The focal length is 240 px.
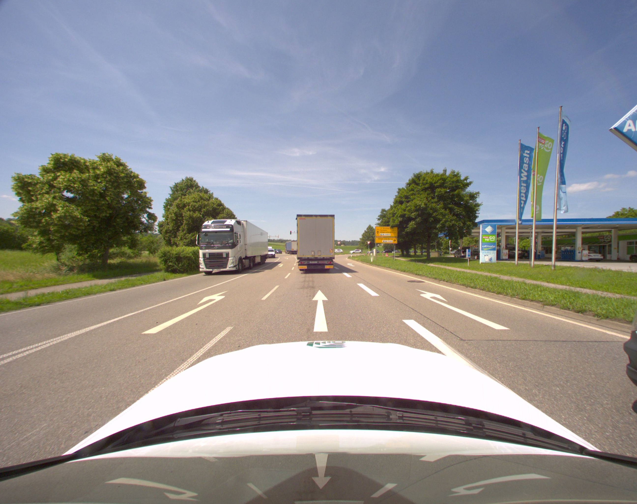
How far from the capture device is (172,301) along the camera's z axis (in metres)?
7.54

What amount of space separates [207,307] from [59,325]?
2910mm

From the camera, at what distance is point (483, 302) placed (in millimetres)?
6911

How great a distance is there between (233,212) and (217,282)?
25673 mm

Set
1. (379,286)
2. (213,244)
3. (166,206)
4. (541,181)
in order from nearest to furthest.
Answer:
(379,286)
(213,244)
(541,181)
(166,206)

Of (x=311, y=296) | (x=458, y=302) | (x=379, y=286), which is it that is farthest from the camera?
(x=379, y=286)

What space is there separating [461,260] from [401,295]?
2506 cm

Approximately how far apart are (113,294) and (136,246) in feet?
48.9

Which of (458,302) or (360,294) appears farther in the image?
(360,294)

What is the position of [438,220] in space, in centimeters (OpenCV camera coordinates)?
(1251, -318, 2575)

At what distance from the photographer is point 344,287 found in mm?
10105

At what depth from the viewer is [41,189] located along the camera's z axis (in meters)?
14.8

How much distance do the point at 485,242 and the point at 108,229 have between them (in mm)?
32189

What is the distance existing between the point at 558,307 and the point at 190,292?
1124cm

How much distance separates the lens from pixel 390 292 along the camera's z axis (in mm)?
8773

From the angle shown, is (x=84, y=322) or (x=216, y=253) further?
(x=216, y=253)

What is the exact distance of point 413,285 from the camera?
1047cm

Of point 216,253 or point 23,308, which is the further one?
point 216,253

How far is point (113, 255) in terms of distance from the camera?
2506 centimetres

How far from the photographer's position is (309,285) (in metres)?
10.7

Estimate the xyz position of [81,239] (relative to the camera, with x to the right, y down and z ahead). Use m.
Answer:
(-16.63, -0.76, 16.45)

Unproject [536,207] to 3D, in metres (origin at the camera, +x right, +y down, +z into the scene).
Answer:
(15.52, -3.11, 17.31)

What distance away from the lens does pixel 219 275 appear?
16.2 m
